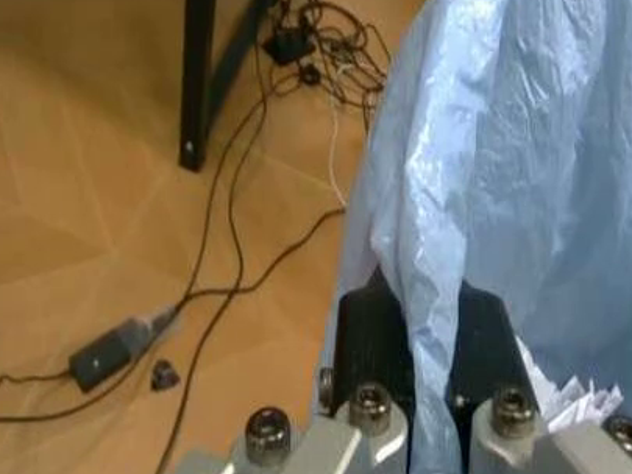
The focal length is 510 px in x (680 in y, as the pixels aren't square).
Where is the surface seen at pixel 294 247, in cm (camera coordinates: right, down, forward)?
(-4.8, 2.1, 124.9)

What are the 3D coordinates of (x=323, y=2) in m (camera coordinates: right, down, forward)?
(0.037, -0.638, 1.897)

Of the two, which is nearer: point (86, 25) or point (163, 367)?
point (163, 367)

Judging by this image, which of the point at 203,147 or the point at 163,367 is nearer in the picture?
the point at 163,367

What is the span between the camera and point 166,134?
4.449 feet

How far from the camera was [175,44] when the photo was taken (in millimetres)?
1548

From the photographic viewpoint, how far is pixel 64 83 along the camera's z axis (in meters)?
1.372

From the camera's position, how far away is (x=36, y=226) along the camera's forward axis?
112.3 centimetres

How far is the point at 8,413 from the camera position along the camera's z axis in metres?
0.908

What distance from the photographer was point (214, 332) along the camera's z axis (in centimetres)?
107.7

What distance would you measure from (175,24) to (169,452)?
1.043m

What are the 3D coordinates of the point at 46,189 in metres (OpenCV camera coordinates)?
(-0.583, -0.075, 1.182)

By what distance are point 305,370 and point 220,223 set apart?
1.149 ft

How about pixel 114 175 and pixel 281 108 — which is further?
pixel 281 108

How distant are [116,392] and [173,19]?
0.968 meters

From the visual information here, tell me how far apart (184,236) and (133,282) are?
0.477ft

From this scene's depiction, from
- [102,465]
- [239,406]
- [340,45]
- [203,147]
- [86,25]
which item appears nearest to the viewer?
[102,465]

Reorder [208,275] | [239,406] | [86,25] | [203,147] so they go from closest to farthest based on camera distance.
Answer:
1. [239,406]
2. [208,275]
3. [203,147]
4. [86,25]

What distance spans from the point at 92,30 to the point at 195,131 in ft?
1.652

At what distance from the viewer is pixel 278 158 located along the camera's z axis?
4.613 feet

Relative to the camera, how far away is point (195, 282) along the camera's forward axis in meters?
1.134

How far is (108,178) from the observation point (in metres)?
1.236

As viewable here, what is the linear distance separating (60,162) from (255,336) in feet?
1.803
